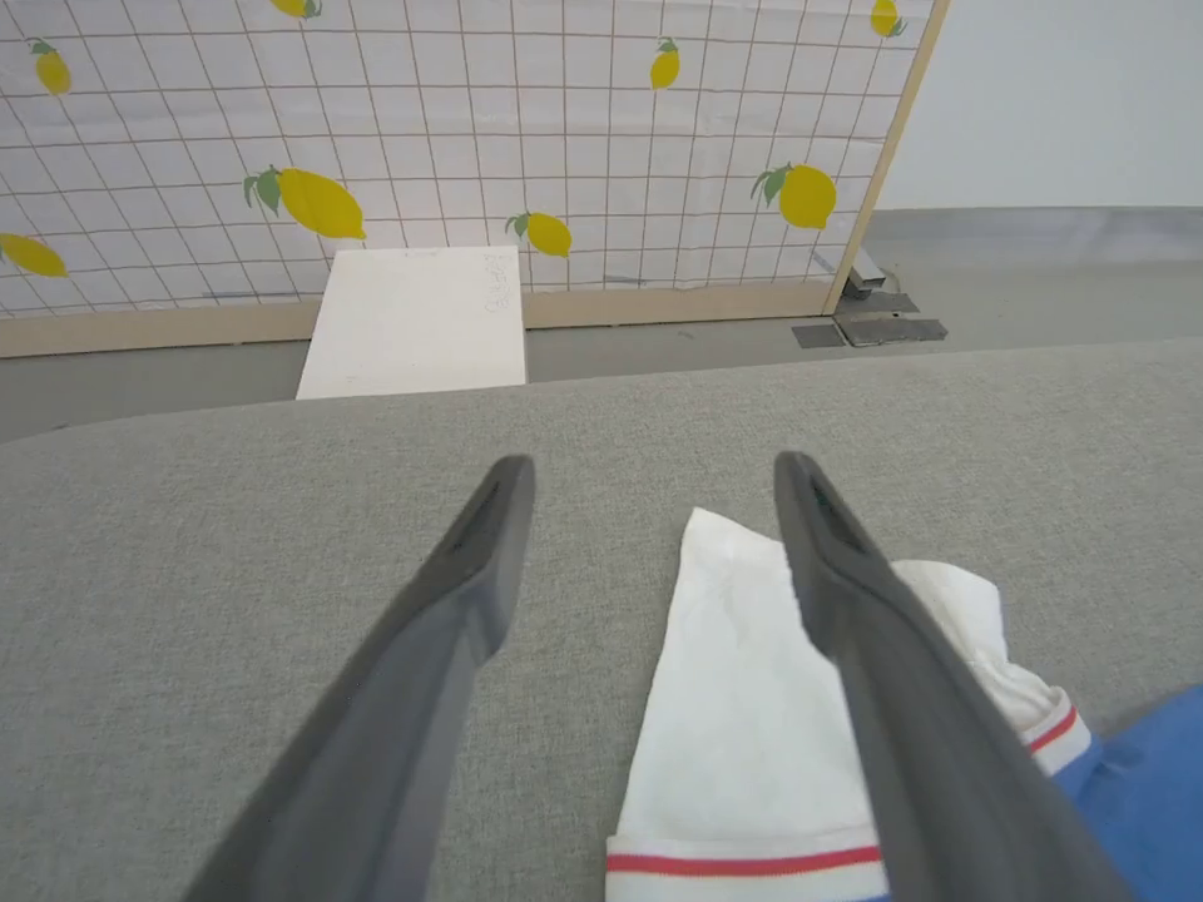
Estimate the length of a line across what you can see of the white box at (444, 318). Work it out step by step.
Actual span: about 22.5 cm
Edges: (315, 325), (521, 314)
Apparent span = sqrt((521 - 315)^2 + (325 - 314)^2) = 206 px
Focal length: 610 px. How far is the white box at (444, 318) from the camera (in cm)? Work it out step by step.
Depth = focal length * actual span / apparent span = 610 * 22.5 / 206 = 66.6 cm
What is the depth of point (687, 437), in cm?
29.8
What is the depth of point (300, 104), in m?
0.610
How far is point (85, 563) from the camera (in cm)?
23.7
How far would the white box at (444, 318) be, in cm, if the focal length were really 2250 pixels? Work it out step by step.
Depth = focal length * actual span / apparent span = 2250 * 22.5 / 206 = 245.8 cm
